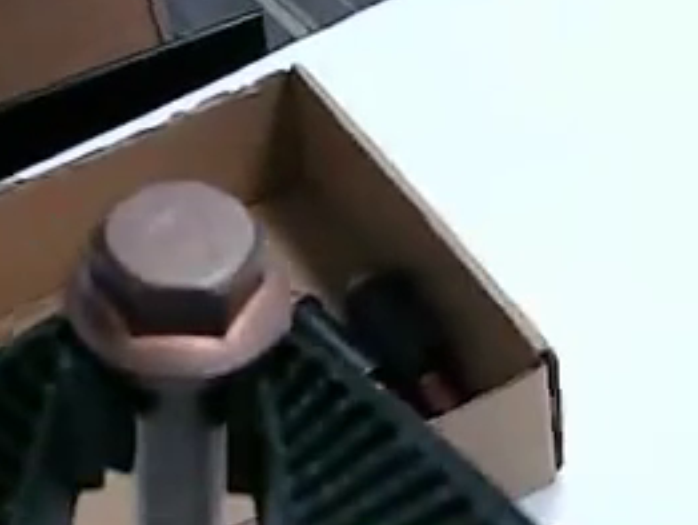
Operator: How far away from the viewer does the bolt at (177,278) sit?
Robot: About 116 millimetres
Operator: depth of the point at (424,107)
Robot: About 471 millimetres
Operator: Determine whether the point at (678,25) or the point at (262,97) is closer to the camera.
Robot: The point at (262,97)
Operator: closer one? the point at (75,374) / the point at (635,278)
Robot: The point at (75,374)
Operator: Checking: how far is the point at (267,174) from my camera right now?
Robot: About 439 millimetres
Operator: the depth at the point at (558,513)?
Robot: About 346 millimetres
